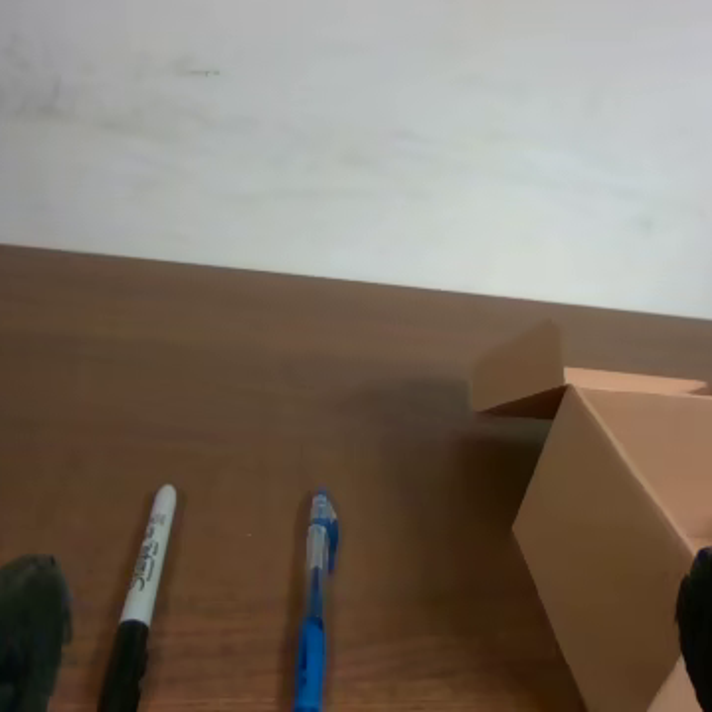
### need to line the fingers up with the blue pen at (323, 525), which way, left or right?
left

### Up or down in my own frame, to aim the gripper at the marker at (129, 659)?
down

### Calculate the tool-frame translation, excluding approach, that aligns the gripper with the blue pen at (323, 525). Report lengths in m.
0.029 meters to the left, 0.153 meters down

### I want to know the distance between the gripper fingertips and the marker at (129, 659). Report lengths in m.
approximately 0.202 meters

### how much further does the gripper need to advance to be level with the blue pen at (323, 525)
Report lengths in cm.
approximately 19.1 centimeters

